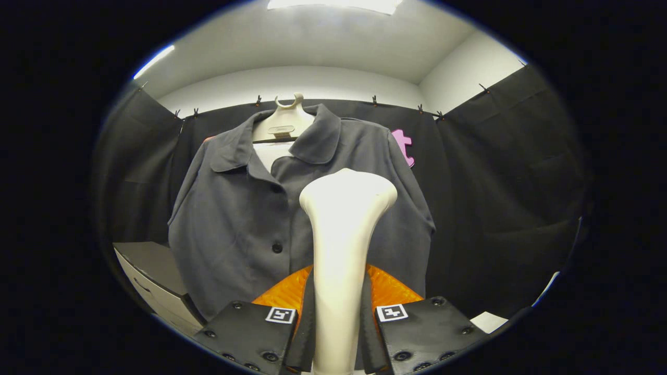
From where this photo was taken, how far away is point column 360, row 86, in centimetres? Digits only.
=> 159.9
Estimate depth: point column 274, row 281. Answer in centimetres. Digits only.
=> 19.9
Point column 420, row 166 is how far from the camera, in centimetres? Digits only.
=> 97.8
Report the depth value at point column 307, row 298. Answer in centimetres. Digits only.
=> 8.4
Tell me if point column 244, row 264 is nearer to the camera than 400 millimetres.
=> yes
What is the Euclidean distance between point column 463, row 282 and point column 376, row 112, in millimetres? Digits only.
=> 1435
